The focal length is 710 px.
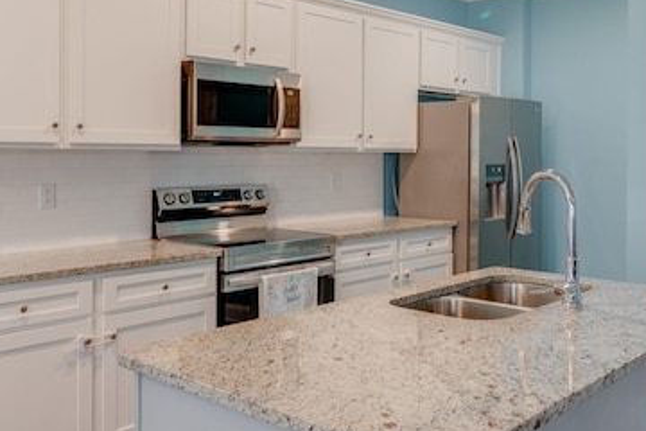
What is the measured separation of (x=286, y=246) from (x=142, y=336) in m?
0.84

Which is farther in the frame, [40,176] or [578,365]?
[40,176]

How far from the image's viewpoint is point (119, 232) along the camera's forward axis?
12.1 ft

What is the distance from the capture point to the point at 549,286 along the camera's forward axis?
7.83ft

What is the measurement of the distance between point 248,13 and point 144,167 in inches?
38.4

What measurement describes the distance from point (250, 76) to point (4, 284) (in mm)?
1659

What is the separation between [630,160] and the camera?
3539 mm

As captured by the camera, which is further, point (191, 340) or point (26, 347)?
point (26, 347)

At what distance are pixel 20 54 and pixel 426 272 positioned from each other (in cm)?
269

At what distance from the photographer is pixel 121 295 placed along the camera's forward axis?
306cm

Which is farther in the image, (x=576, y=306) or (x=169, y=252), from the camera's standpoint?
(x=169, y=252)

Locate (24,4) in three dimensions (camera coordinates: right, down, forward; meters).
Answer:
(-1.22, -0.87, 2.94)

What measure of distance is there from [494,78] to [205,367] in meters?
4.49

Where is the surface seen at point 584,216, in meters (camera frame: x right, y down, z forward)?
(1.99, 0.01, 5.30)

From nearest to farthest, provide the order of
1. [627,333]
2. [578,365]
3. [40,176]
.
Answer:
1. [578,365]
2. [627,333]
3. [40,176]

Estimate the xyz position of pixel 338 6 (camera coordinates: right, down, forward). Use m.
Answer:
(0.09, -1.27, 4.23)

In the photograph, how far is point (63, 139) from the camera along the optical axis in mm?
3124

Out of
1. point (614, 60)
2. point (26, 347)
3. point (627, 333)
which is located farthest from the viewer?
point (614, 60)

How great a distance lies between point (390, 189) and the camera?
16.8 feet

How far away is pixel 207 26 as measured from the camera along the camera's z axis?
3553 mm

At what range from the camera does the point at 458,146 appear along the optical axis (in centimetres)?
466

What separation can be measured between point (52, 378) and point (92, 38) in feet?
4.70

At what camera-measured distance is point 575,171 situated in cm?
535
